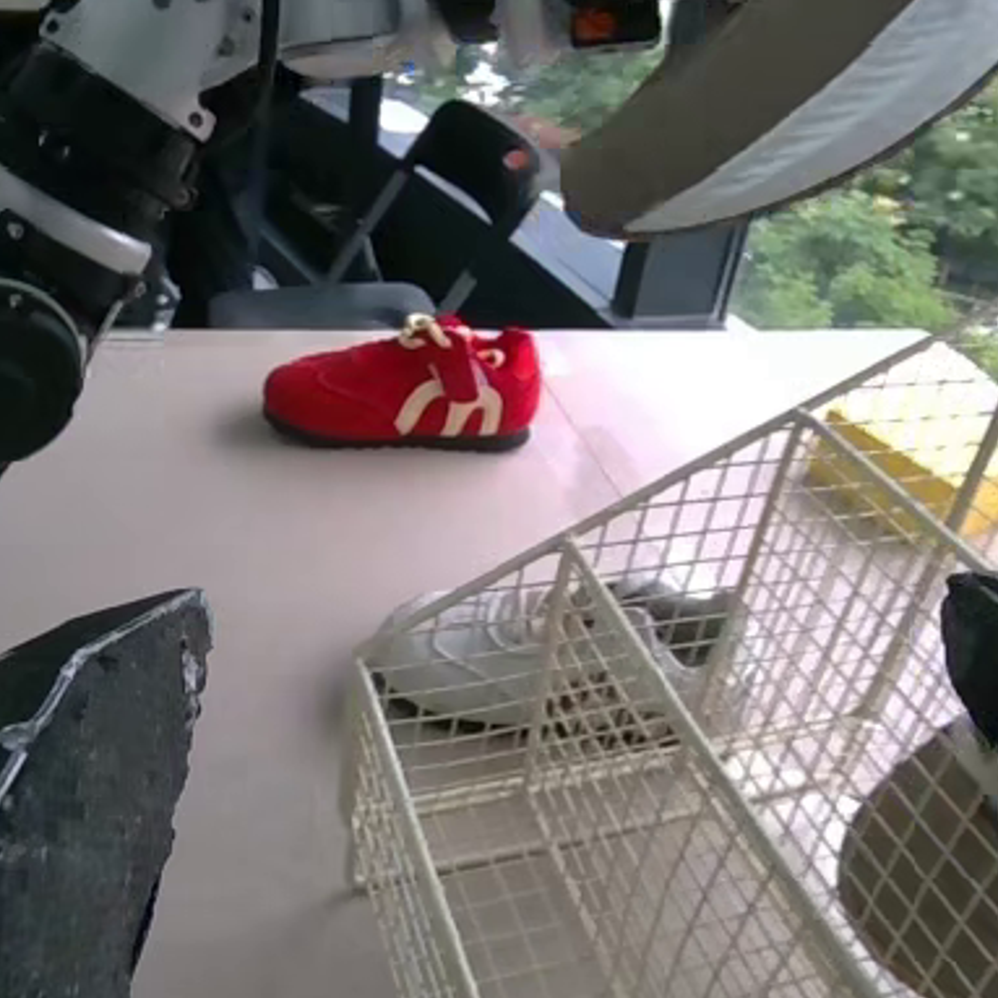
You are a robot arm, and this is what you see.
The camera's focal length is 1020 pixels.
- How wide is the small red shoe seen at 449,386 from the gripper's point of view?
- I'd estimate 6.7 cm.
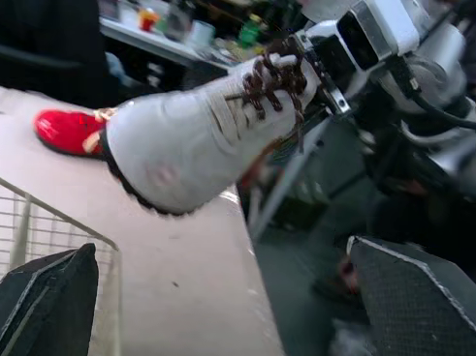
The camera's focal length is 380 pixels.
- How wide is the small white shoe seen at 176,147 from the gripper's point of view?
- I'd estimate 6.1 cm.
